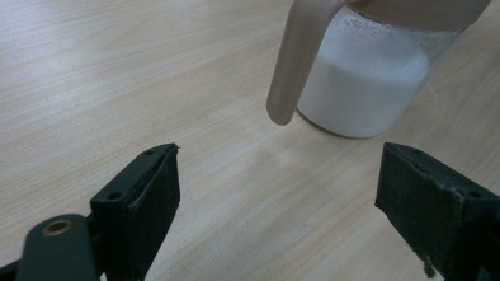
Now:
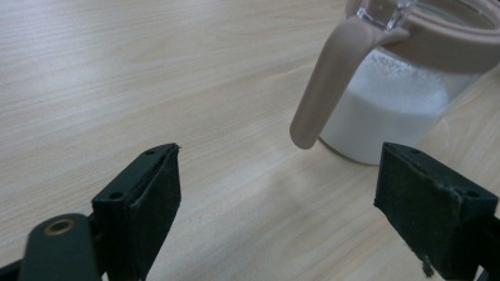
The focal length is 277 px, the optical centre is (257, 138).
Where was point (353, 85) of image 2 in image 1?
[328, 54]
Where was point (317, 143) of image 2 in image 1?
[297, 118]
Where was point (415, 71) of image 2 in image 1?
[390, 32]
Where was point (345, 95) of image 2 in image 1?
[319, 66]
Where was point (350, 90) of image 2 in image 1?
[326, 60]
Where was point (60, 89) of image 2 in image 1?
[26, 82]
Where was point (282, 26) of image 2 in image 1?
[261, 3]
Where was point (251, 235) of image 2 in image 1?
[232, 217]
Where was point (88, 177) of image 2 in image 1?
[58, 169]
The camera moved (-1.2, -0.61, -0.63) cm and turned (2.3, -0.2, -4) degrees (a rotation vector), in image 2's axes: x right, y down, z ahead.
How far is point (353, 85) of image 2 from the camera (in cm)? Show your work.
In image 1: (328, 54)
Lens distortion: small
Without the rotation = (328, 54) rotated by (-2.3, 0.2, 4) degrees = (333, 71)
Disparity in x = 333 - 353 = -20 px
Pixels from centre = 333 - 257 = 76 px
Depth = (focal length * move right - pixels from centre * move ahead) / disparity = (277 * (-1.2) - 76 * (-0.63)) / (-20) = (-332.4 - (-47.88)) / (-20) = -284.52 / (-20) = 14.2 cm
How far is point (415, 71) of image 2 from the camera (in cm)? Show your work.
In image 1: (390, 32)
Lens distortion: small
Without the rotation = (390, 32) rotated by (-2.3, 0.2, 4) degrees = (396, 54)
Disparity in x = 396 - 415 = -19 px
Pixels from centre = 396 - 257 = 139 px
Depth = (focal length * move right - pixels from centre * move ahead) / disparity = (277 * (-1.2) - 139 * (-0.63)) / (-19) = (-332.4 - (-87.57)) / (-19) = -244.83 / (-19) = 12.9 cm
